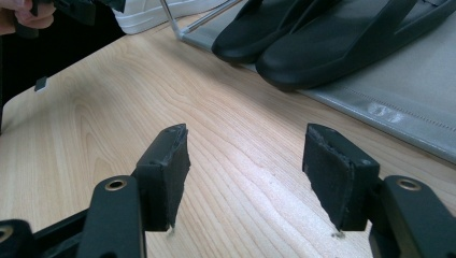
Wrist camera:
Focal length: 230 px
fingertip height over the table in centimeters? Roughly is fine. about 9 cm
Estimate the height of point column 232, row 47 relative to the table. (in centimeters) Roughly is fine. about 4 cm
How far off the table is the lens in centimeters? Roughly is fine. about 18 cm
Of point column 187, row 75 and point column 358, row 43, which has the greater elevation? point column 358, row 43
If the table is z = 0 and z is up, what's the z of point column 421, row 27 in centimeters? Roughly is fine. about 2 cm
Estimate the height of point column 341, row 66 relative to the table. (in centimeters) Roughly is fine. about 3 cm
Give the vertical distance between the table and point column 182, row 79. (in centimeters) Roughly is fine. about 0 cm
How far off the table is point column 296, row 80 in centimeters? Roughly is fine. about 3 cm
